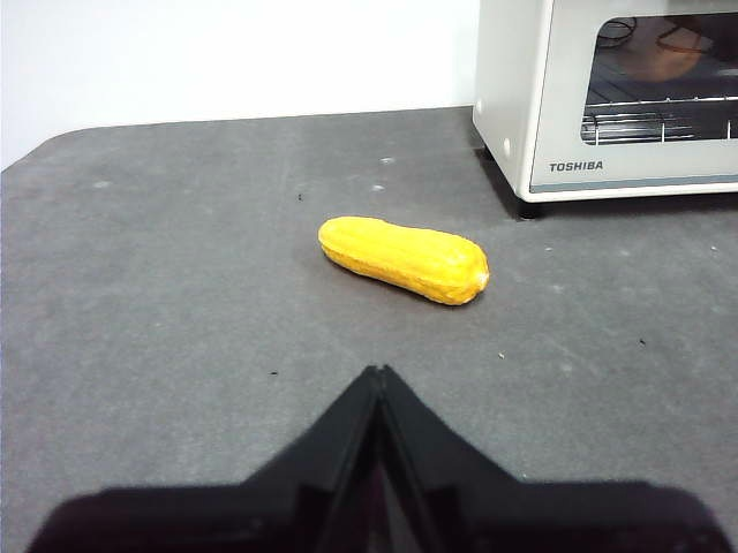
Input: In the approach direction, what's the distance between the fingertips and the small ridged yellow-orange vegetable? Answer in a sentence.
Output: It's 20.6 centimeters.
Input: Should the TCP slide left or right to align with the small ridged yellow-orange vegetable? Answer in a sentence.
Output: I'd say right.
